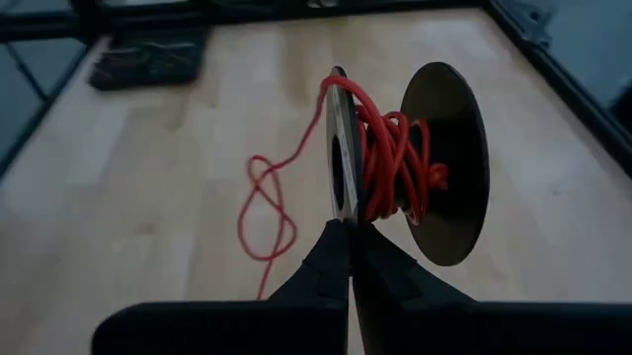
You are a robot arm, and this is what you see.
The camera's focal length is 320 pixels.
**Question:** Please report the distance between the lens and the spot at column 111, row 197. Reply in plain English.
**Answer:** The camera is separated from the spot at column 111, row 197 by 14.1 in.

**Question:** Looking at this photo, what's the depth of the spot at column 2, row 81? Reply in plain English.
**Answer:** From the lens, the spot at column 2, row 81 is about 20.3 in away.

**Question:** Which is at a greater distance from the camera, the spot at column 535, row 168 or the spot at column 510, row 26? Reply in plain English.
**Answer:** Of the two, the spot at column 535, row 168 and the spot at column 510, row 26, the farther is the spot at column 510, row 26.

**Question:** How far away does the spot at column 432, row 42 sit from the point where this was shot? Reply in plain English.
**Answer:** The picture puts the spot at column 432, row 42 at a depth of 20.9 in.

**Question:** Is it the case that the spot at column 241, row 50 is closer to the camera than the spot at column 188, row 213?
**Answer:** No

